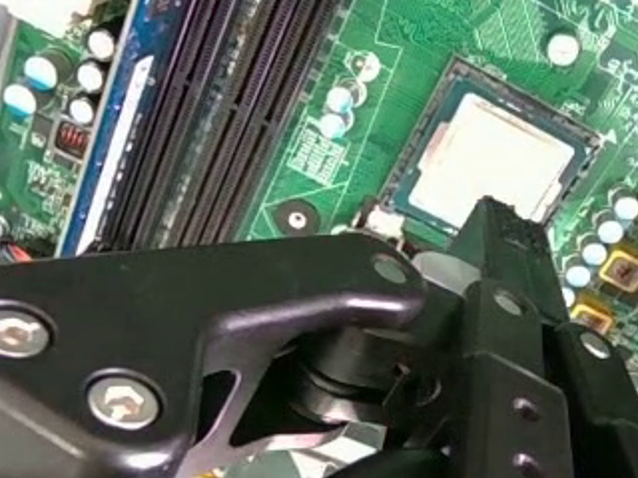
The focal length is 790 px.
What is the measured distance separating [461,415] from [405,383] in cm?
2.3

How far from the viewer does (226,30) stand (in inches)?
7.67

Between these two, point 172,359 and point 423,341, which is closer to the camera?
point 172,359

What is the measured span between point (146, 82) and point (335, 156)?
0.048 m

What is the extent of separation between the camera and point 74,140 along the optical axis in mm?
212

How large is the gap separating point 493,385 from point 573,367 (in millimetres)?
27

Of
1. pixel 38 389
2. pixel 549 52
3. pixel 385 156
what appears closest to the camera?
pixel 38 389

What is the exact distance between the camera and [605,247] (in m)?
0.195

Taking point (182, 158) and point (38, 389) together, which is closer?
point (38, 389)

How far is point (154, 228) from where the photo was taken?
22.5 cm

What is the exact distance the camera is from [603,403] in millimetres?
105

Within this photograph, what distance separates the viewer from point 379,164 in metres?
0.207

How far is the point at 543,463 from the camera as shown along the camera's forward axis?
0.081 metres

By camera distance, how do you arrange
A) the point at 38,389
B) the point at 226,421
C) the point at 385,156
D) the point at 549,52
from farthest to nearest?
1. the point at 385,156
2. the point at 549,52
3. the point at 226,421
4. the point at 38,389

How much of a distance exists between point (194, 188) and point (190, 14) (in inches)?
1.73

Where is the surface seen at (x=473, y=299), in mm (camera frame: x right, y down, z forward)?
(23, 9, 116)

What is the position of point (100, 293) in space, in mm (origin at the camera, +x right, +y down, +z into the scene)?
(-22, 6, 86)

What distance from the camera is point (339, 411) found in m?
0.111

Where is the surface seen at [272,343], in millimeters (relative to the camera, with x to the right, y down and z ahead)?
(-6, 13, 98)

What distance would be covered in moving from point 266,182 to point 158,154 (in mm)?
28

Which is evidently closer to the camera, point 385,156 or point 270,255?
point 270,255

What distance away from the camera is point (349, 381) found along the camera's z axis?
0.110 m

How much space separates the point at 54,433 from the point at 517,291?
0.076 m
